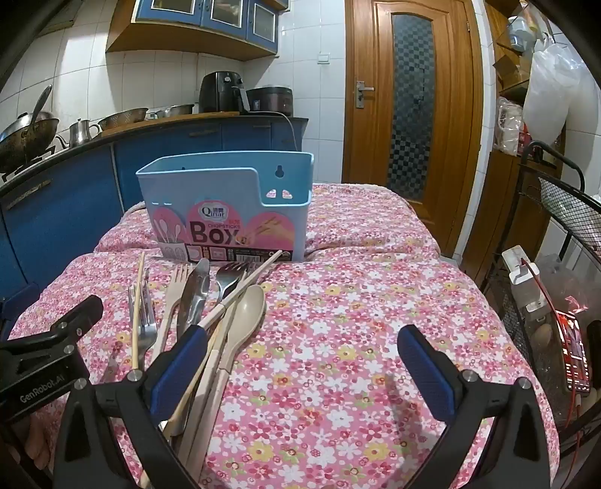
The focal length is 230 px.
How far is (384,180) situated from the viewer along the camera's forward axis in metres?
1.326

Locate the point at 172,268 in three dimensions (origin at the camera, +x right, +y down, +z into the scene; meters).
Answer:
(-0.146, 0.007, 0.233)

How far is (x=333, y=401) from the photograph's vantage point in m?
0.117

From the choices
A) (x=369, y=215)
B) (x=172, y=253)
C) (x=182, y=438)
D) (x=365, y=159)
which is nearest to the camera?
(x=182, y=438)

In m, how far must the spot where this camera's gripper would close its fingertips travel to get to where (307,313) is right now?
0.049

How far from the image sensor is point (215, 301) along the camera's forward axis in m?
0.190

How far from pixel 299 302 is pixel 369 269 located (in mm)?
85

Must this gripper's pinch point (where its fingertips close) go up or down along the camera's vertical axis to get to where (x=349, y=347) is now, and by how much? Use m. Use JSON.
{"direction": "down", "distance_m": 0.023}

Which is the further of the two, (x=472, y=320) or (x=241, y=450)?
(x=472, y=320)

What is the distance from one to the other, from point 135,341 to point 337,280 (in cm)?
18.3

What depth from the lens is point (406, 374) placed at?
129 millimetres

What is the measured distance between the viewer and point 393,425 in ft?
0.328

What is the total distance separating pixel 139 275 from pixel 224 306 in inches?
4.87

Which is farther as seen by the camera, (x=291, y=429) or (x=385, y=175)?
(x=385, y=175)

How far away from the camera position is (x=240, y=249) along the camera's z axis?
24.2cm

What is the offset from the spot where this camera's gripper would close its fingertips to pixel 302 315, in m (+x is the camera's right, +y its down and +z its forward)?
(0.000, 0.005, 0.048)

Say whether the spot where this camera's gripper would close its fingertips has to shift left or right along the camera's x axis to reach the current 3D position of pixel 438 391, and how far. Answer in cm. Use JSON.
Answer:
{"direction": "right", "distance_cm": 4.9}

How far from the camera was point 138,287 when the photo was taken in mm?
187

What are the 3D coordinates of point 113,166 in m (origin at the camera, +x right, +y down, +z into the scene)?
(-0.530, -0.271, 0.449)

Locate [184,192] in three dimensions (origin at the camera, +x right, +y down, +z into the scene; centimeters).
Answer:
(-11.3, -6.7, 19.7)

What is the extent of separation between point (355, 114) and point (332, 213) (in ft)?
3.880

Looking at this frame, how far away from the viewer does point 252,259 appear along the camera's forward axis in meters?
0.251

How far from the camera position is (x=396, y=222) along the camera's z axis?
345 millimetres

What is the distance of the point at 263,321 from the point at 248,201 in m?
0.109

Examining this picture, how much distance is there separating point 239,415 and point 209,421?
0.018 meters

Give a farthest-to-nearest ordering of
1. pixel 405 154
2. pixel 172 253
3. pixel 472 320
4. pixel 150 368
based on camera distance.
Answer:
1. pixel 405 154
2. pixel 172 253
3. pixel 472 320
4. pixel 150 368

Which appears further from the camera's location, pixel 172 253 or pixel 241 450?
pixel 172 253
